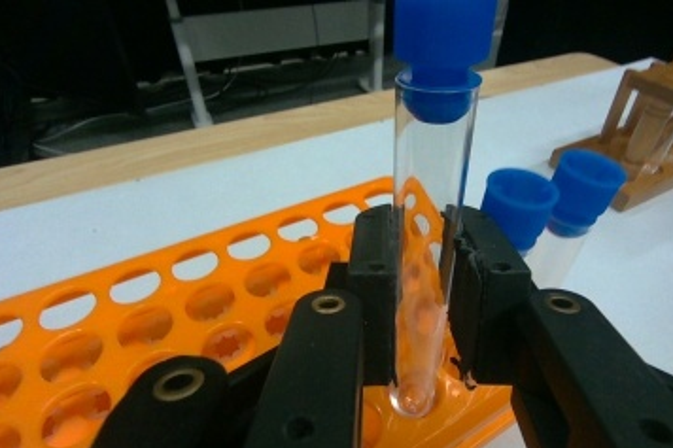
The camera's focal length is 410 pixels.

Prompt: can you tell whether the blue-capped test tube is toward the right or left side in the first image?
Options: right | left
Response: right

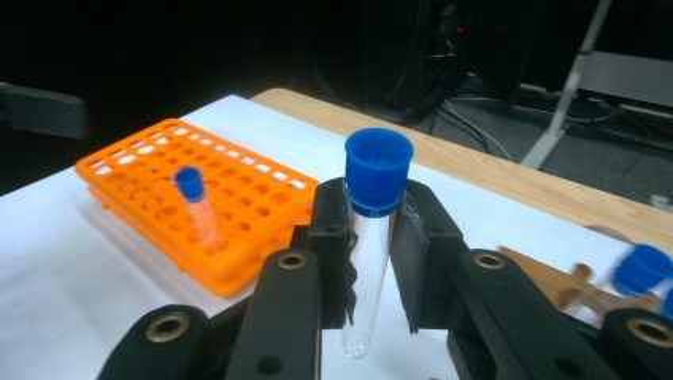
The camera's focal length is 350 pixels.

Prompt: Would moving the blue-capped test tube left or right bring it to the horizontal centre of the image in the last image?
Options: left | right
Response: right

